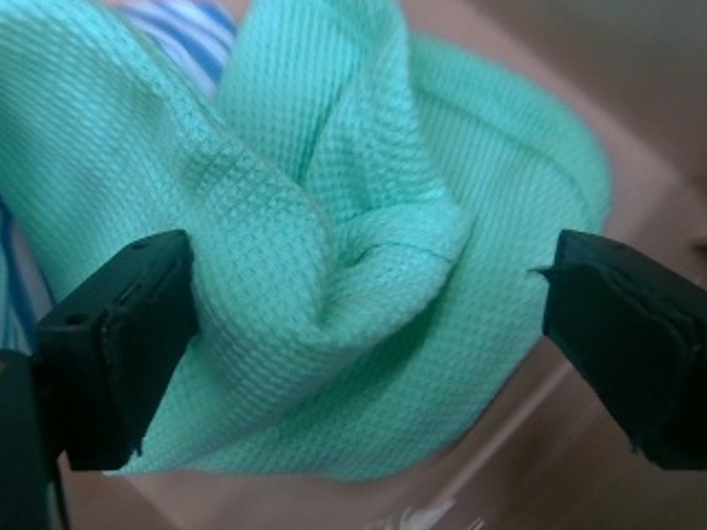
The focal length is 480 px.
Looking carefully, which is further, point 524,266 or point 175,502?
point 175,502

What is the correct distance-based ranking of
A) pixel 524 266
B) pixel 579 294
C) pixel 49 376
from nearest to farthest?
pixel 49 376 → pixel 579 294 → pixel 524 266

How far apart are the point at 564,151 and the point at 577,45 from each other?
0.034m

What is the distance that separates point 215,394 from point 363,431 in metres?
0.040

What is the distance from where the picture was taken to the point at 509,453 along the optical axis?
0.461 feet

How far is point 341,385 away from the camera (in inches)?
4.58

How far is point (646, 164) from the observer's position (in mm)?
140

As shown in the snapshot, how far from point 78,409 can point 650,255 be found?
14.6cm

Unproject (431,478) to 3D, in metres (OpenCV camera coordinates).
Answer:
(0.023, 0.063, 0.142)

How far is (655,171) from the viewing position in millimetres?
140

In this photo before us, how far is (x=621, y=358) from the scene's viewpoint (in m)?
0.078

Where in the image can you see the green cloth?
[354,274]

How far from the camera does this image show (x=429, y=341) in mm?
114

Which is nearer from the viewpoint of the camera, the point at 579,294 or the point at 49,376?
the point at 49,376

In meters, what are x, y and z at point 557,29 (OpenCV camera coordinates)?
(0.056, -0.064, 0.132)

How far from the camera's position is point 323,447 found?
113mm

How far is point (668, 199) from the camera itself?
140 millimetres
